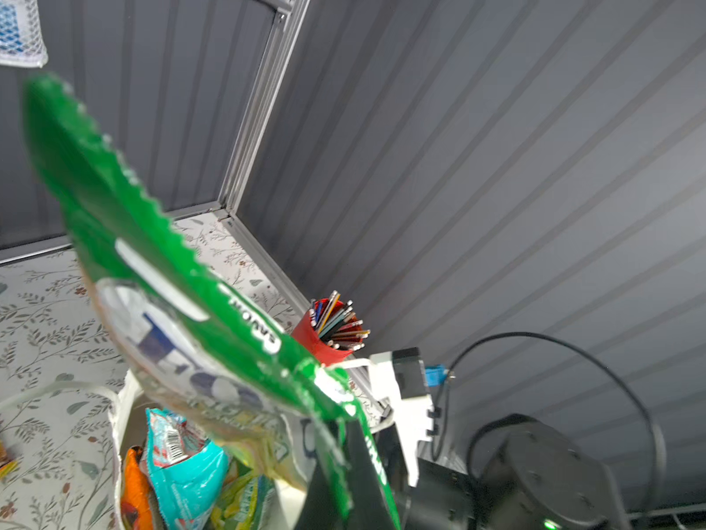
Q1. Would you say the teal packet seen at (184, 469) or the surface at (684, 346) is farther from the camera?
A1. The surface at (684, 346)

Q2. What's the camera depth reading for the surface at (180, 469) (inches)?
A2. About 11.1 inches

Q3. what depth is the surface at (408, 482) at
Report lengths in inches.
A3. About 9.0 inches

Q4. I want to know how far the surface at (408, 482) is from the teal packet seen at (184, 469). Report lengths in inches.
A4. About 8.5 inches

